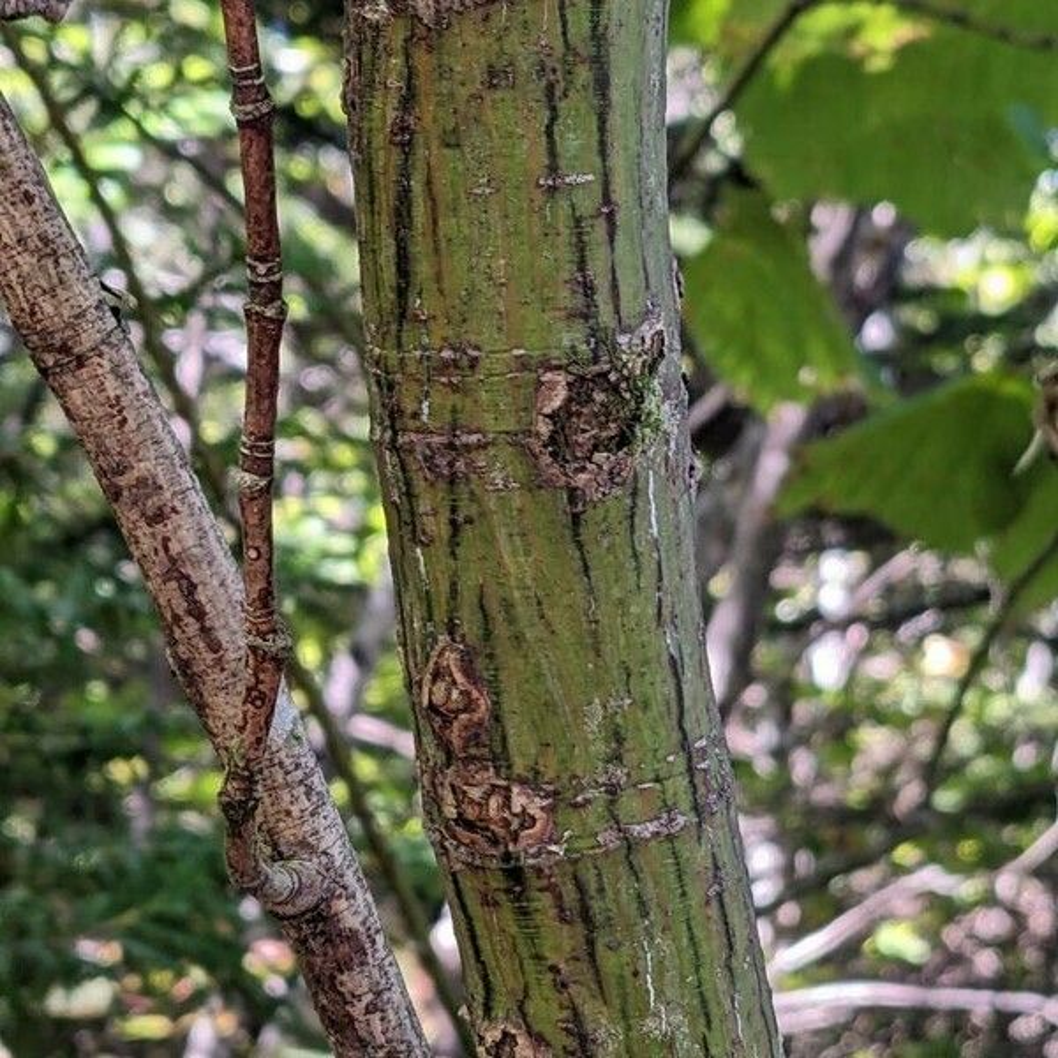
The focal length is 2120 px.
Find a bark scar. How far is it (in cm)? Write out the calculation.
Pixel: (471, 767)
Edge pixels: (434, 649), (508, 854)
Size in the image = √((508 − 434)² + (854 − 649)²) = 218 px
Physical size ≈ 4.0 cm
Depth = focal length × physical size ÷ size in the image = 2120 × 4.0 ÷ 218 = 38.9 cm
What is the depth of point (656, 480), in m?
0.391
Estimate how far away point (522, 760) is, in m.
0.393
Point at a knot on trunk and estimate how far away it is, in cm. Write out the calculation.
Pixel: (598, 415)
Edge pixels: (558, 487), (656, 314)
Size in the image = √((656 − 558)² + (487 − 314)²) = 199 px
Physical size ≈ 3.6 cm
Depth = focal length × physical size ÷ size in the image = 2120 × 3.6 ÷ 199 = 38.4 cm
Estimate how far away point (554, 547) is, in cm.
38.5
